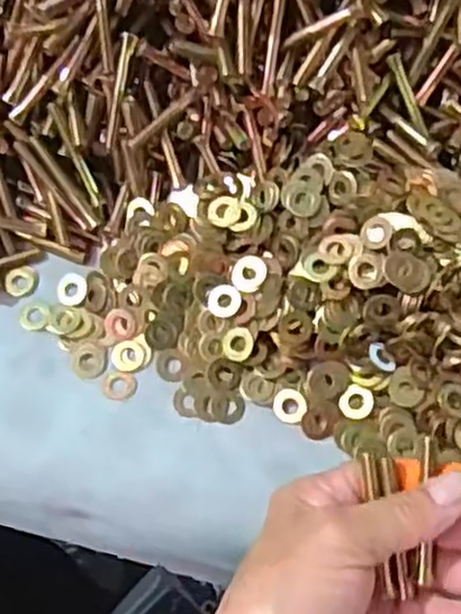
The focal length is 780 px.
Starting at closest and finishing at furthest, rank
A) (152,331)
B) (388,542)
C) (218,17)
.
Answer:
1. (388,542)
2. (218,17)
3. (152,331)

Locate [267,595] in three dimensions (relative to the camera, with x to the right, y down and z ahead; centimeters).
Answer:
(1.3, 10.0, 27.1)

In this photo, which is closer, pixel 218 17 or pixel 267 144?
pixel 218 17

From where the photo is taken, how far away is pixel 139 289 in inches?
16.06

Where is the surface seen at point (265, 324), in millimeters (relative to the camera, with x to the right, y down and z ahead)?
(18, 9, 389)

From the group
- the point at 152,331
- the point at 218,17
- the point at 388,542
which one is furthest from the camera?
the point at 152,331

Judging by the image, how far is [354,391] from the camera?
385 mm

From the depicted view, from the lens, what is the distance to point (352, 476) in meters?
0.32

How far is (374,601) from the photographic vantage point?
0.31m

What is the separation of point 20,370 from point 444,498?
21.7 cm

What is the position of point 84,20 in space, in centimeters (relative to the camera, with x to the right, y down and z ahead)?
(-7.4, -14.6, 39.7)

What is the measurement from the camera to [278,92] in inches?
15.15

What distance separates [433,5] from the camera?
1.267 feet

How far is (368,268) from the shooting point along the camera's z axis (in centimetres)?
37.7

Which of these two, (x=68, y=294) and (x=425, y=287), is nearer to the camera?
(x=425, y=287)

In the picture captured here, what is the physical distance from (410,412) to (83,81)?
0.23 metres

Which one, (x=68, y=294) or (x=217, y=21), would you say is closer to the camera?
(x=217, y=21)

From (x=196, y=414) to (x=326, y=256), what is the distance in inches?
3.99

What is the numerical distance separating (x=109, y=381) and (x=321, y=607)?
0.17m

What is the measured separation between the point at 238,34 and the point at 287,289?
12.4 cm

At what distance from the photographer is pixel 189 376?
39.6cm

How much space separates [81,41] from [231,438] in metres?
0.21

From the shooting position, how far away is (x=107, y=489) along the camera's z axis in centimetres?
38.0
